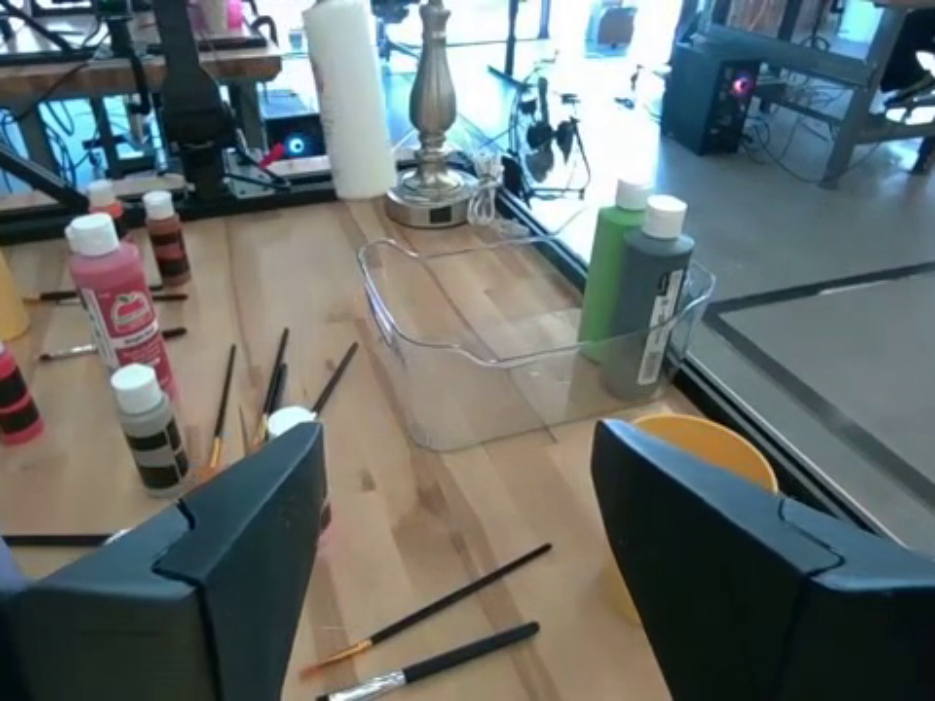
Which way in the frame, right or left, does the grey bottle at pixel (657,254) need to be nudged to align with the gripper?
left
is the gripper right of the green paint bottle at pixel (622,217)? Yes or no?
No
